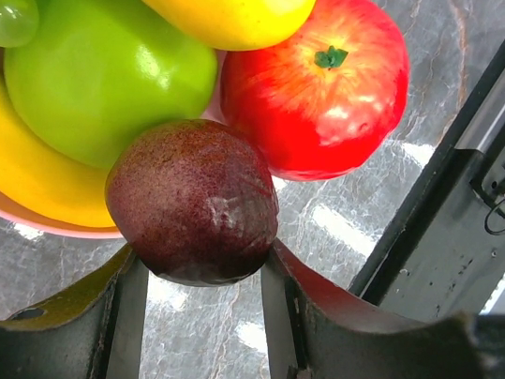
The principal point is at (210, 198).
Q1. How many centimeters is the plum from the camera along each axis? The axes are x right, y forward, z up; give signed x, y, z.
A1. (-0.5, 10.3, 0.0)

